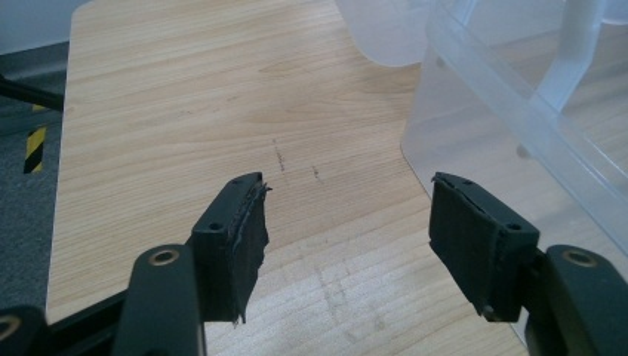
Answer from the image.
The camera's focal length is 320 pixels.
the spot at (30, 169) range from camera - 94.7 centimeters.
the spot at (94, 45) depth from viewpoint - 30.3 centimeters.
the spot at (67, 312) / the spot at (94, 45) distance - 24.9 centimeters.
real distance the spot at (19, 36) to the spot at (92, 128) - 129.5 centimeters.
